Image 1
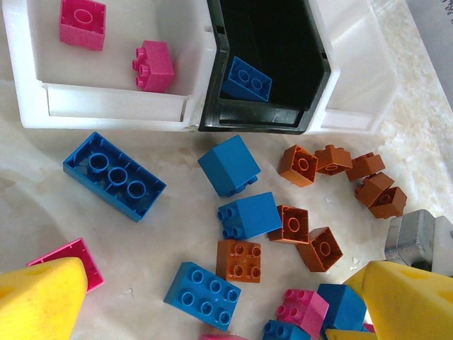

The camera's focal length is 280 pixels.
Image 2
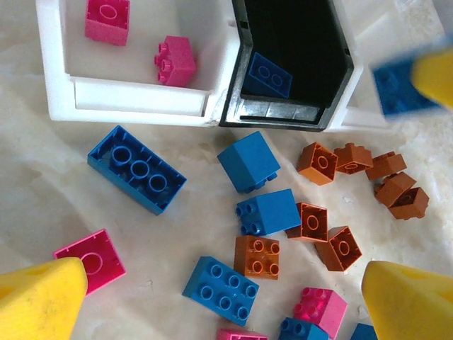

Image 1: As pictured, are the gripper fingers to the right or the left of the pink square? Right.
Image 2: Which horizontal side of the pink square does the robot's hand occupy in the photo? Left.
